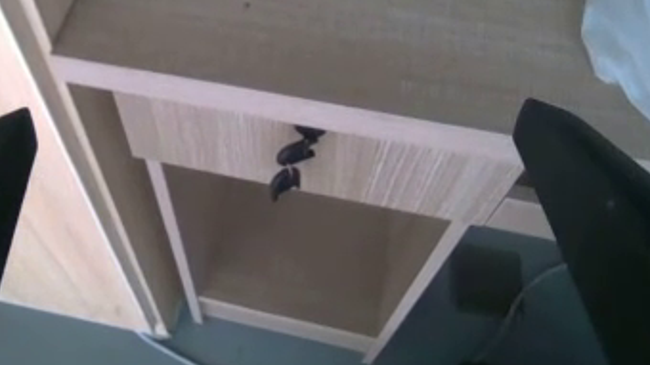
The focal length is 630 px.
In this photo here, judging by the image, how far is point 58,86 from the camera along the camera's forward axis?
1.401ft

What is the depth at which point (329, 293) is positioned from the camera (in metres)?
0.975

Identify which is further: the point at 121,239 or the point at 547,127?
the point at 121,239

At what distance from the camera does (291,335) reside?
1.062 metres

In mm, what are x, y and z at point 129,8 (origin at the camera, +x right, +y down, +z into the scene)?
(-137, -122, 417)

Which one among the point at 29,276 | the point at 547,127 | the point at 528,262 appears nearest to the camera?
the point at 547,127

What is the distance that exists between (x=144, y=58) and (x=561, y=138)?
328 mm

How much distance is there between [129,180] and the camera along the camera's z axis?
0.615m

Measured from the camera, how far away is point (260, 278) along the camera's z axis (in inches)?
38.22

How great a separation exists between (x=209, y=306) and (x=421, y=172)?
1.933 feet

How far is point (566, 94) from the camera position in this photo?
16.57 inches

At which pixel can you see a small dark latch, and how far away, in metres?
(295, 161), 0.446 metres

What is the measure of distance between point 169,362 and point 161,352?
20mm

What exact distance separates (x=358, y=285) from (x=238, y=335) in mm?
231

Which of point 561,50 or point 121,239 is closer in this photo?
point 561,50

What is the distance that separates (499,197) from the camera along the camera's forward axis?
49.9 cm

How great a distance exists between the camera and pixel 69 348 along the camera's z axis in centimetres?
101.0

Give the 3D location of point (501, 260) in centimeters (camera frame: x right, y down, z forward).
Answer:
(29.8, 13.5, 116.6)
